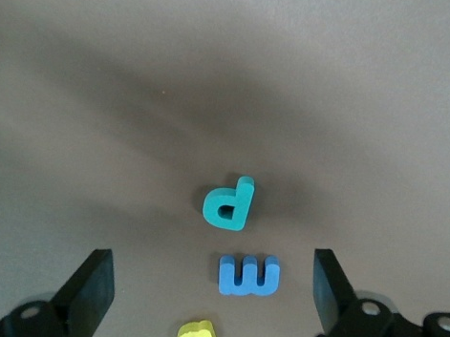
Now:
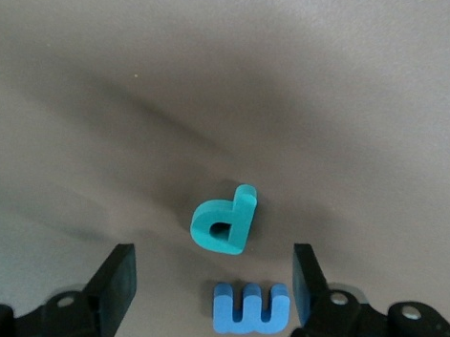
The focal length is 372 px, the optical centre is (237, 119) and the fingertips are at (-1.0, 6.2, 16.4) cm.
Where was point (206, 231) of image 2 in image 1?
[215, 211]
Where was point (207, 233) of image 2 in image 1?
[216, 213]
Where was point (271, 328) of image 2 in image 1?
[264, 291]
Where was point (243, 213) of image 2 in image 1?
[243, 198]
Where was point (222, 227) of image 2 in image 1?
[227, 209]
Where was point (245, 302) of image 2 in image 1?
[244, 269]
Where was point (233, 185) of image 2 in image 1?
[236, 176]
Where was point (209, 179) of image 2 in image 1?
[217, 171]
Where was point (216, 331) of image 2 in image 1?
[221, 293]
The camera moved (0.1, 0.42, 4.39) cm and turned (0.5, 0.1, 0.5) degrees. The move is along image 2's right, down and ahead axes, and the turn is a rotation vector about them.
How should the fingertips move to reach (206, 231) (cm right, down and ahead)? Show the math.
Match in image 1: (215, 211)
Lens distortion: small
With the camera's turn undone = (215, 211) rotated by (-0.5, -0.1, -0.5) degrees = (215, 215)
Shift in y = 215 - 231 = -16 px
Pixels from centre = 215 - 119 = 96 px
Depth = (focal length * move down - pixels from centre * move ahead) / shift = (372 * 0.42 - 96 * 4.39) / (-16) = (156.24 - 421.44) / (-16) = -265.2 / (-16) = 16.6 cm
Right of the camera = (x - centre x) * depth / focal length = (206 - 237) * 16.6 / 372 = -1.4 cm
Down from the camera = (y - centre y) * depth / focal length = (231 - 119) * 16.6 / 372 = 5.0 cm
From the fingertips = (right, down, depth) - fingertips = (-1.4, 5.0, 16.6) - (-1.0, 6.2, 16.4) = (-0.4, -1.2, 0.2) cm
Would closing now pinch that exact spot? maybe
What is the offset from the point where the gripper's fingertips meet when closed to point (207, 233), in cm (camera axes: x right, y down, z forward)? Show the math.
Match in image 1: (216, 213)
Lens distortion: small
With the camera's turn undone = (216, 213) rotated by (-0.5, -0.1, -0.5) degrees = (216, 217)
Shift in y = 217 - 233 = -16 px
Pixels from centre = 217 - 119 = 98 px
Depth = (focal length * move down - pixels from centre * move ahead) / shift = (372 * 0.42 - 98 * 4.39) / (-16) = (156.24 - 430.22) / (-16) = -273.98 / (-16) = 17.1 cm
Right of the camera = (x - centre x) * depth / focal length = (207 - 237) * 17.1 / 372 = -1.4 cm
Down from the camera = (y - centre y) * depth / focal length = (233 - 119) * 17.1 / 372 = 5.2 cm
From the fingertips = (right, down, depth) - fingertips = (-1.4, 5.2, 17.1) - (-1.0, 6.2, 16.4) = (-0.4, -1.0, 0.7) cm
Would closing now pinch that exact spot? maybe
